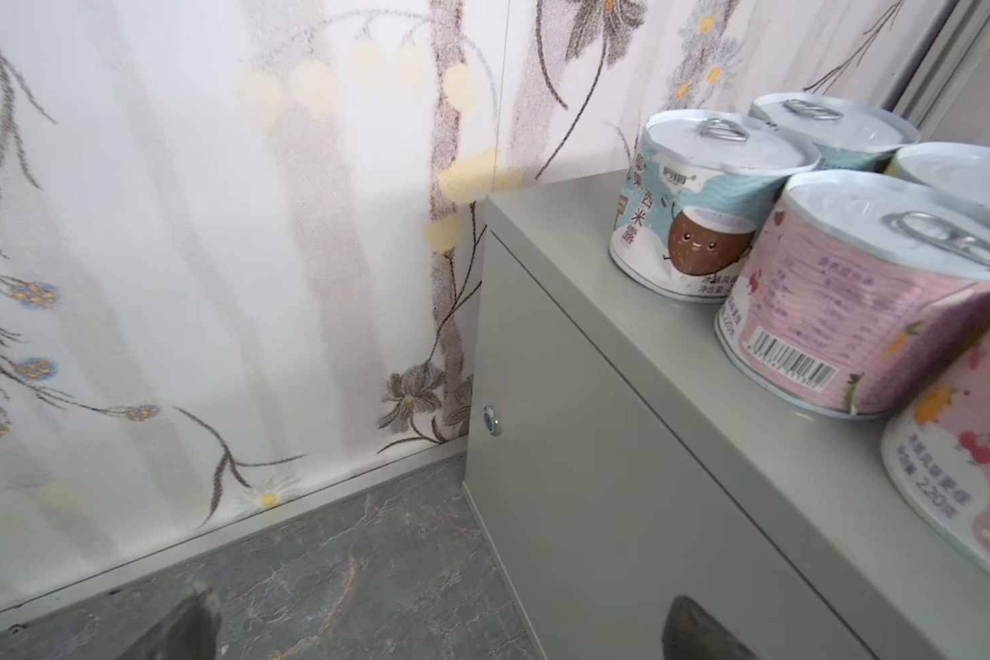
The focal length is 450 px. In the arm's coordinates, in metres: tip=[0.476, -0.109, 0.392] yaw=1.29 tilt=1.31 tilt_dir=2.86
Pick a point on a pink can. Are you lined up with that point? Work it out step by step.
Pink can: at (847, 306)
Where the gripper would land, going straight down: below the picture
Offset right in the picture ~ 0.144 m
Offset up in the picture ~ 0.089 m
Picture right, in the arm's axes = (cos(yaw), sin(yaw)) = (cos(1.29), sin(1.29)) = (0.277, 0.961)
Picture up, in the arm's axes = (-sin(yaw), cos(yaw)) = (-0.961, 0.277)
Move = offset right * picture right + offset up * picture up = 0.144 * (0.277, 0.961) + 0.089 * (-0.961, 0.277) = (-0.046, 0.163) m
Goal = tip + move = (0.476, -0.109) + (-0.046, 0.163) = (0.430, 0.054) m
Length of the move = sqrt((-0.046)**2 + 0.163**2) = 0.169 m
Lined up (within 0.02 m)? 0.169 >= 0.02, so no
